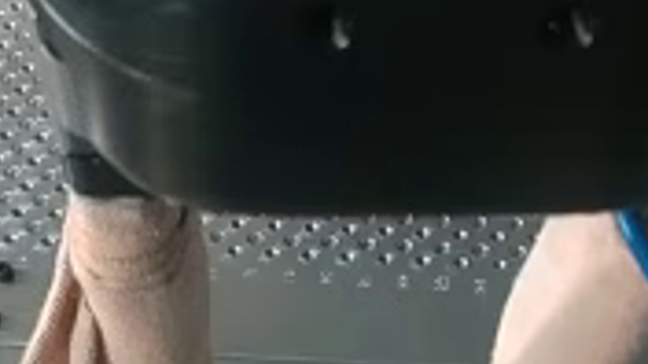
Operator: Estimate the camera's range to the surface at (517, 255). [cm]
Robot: 59.3
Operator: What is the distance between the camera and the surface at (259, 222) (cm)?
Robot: 60.6
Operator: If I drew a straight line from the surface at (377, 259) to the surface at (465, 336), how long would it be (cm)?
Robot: 6.6
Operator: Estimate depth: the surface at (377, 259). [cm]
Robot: 58.9
